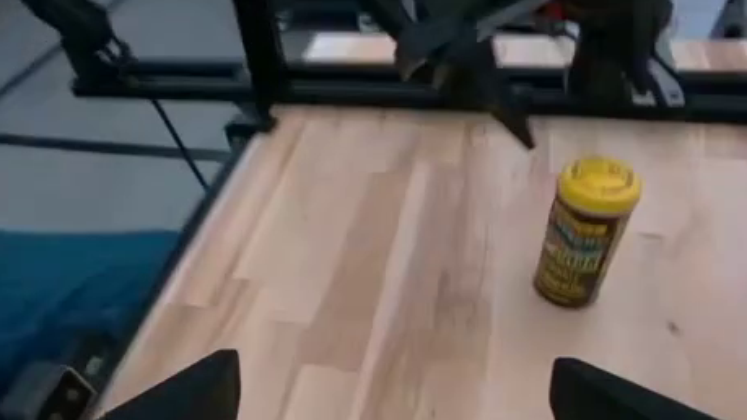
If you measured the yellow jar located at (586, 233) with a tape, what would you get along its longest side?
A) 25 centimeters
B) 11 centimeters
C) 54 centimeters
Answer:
B)
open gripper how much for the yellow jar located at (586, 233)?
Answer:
5 centimeters
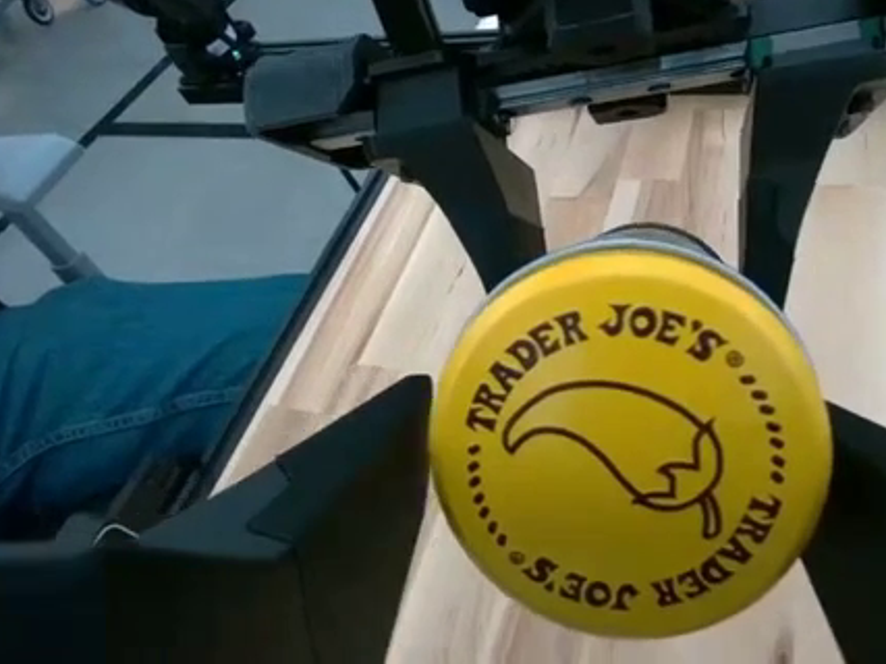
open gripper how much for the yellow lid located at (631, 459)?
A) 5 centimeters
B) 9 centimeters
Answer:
A)
